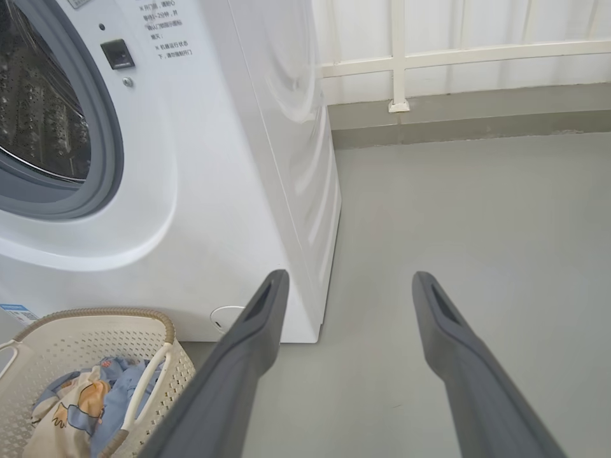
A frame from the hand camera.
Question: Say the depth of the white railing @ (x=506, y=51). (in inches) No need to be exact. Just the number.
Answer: 34

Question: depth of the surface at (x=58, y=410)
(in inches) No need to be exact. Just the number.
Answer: 18

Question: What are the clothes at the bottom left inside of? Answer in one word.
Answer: Basket

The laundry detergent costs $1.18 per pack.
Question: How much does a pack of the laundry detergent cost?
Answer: $1.18 per pack

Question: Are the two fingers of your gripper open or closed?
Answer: Your gripper fingers are open.

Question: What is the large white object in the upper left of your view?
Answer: It is a front-loading washing machine.

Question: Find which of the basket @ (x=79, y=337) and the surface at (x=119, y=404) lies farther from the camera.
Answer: basket @ (x=79, y=337)

